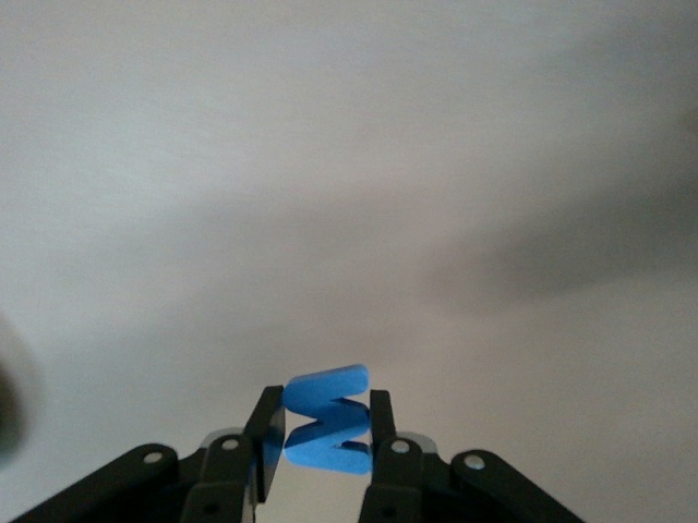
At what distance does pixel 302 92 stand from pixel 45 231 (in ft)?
0.678

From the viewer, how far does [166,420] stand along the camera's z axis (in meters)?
0.334

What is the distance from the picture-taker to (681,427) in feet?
0.893

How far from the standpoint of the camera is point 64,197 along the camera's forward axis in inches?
10.96

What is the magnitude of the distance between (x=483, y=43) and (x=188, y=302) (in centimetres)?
24.1

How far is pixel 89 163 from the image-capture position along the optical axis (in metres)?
0.267

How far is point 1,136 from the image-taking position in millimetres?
270

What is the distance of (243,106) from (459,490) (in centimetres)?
22.0

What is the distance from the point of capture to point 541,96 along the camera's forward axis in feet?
0.715

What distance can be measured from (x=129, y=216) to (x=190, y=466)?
8.29 inches

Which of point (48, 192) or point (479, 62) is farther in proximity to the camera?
point (48, 192)

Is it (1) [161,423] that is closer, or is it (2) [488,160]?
(2) [488,160]

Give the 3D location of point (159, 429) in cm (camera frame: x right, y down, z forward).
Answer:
(-15.6, 13.3, 34.0)

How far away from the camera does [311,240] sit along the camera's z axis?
0.864ft

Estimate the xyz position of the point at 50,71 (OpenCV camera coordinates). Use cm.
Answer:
(-18.0, -11.6, 25.0)

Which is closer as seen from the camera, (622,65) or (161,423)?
(622,65)

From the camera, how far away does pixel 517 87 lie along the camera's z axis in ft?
0.716
